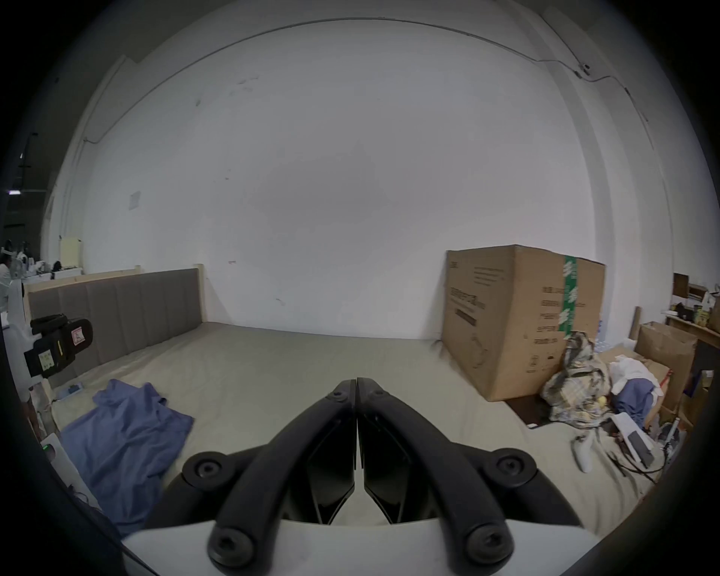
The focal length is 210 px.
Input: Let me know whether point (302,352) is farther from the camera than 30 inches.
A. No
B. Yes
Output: B
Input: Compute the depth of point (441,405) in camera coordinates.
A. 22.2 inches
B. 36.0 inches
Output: A
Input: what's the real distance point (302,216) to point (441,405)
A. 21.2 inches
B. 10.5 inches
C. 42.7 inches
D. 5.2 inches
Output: C
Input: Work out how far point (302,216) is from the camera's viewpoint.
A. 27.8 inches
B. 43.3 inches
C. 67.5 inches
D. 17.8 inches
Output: B
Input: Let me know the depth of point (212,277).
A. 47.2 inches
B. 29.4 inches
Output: A
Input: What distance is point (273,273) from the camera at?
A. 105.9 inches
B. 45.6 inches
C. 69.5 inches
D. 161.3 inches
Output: B
